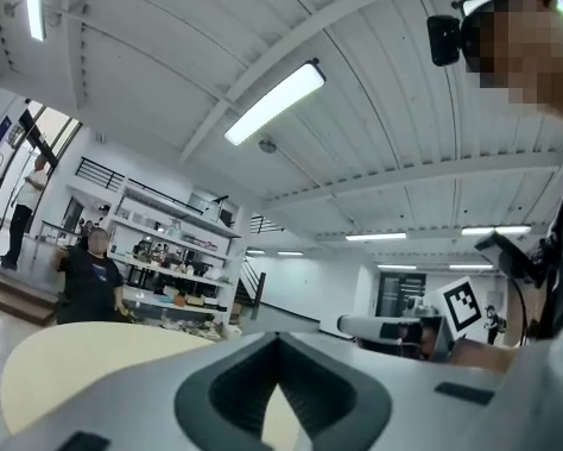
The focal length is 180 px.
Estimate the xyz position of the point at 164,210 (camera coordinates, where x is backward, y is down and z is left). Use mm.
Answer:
(-2418, -264, 1748)

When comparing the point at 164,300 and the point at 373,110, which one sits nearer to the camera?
the point at 373,110

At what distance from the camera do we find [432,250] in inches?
160.53

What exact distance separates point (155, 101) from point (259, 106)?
5.116ft

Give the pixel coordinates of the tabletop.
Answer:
(81, 362)

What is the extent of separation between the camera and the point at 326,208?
3.611m

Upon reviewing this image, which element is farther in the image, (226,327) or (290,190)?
(290,190)

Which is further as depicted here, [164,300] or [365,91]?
[164,300]

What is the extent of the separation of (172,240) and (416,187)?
345.7 centimetres

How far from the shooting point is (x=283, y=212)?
424.0 centimetres

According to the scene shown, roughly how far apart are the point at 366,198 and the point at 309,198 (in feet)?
3.219

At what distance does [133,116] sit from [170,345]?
9.955ft

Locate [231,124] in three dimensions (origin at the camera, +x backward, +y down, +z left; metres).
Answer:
(-2.078, -1.274, 0.620)

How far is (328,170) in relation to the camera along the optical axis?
2537mm

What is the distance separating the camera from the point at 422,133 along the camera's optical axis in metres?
1.521

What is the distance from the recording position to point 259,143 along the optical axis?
1.823m

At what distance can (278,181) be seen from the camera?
3118 mm

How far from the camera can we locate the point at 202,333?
201.7 cm
